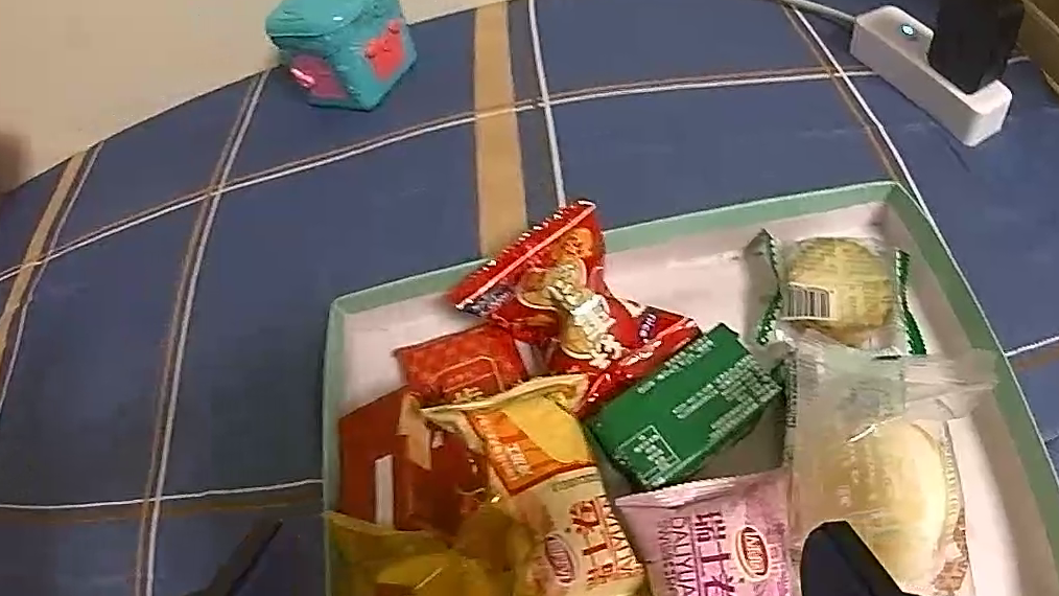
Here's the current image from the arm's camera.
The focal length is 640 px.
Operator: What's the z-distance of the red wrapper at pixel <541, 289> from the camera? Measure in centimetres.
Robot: 26.0 cm
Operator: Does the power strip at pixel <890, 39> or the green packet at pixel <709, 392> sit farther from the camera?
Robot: The power strip
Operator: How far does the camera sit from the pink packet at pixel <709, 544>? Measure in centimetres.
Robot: 20.3 cm
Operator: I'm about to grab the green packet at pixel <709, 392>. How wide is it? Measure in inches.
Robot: 1.6 in
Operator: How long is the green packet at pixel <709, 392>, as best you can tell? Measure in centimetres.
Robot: 7.0 cm
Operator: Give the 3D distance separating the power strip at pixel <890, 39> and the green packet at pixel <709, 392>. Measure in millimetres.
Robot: 292 mm
